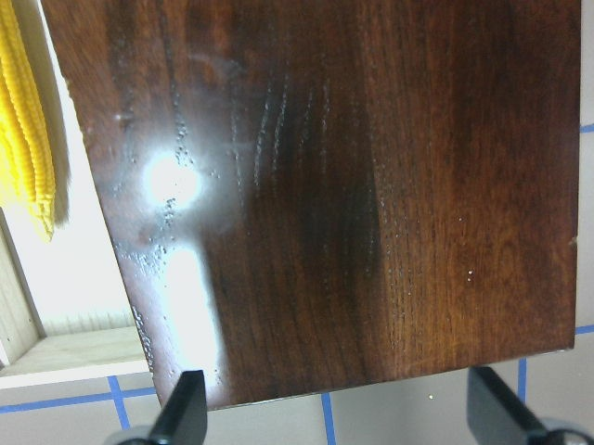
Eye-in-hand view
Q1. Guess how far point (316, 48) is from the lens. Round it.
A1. 21cm.

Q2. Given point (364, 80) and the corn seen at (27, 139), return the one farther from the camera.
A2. The corn seen at (27, 139).

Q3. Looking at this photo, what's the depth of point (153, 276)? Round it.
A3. 24cm.

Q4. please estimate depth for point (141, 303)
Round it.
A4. 24cm.

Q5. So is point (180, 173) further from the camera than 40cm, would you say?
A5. No.

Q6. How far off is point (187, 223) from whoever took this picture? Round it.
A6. 23cm.

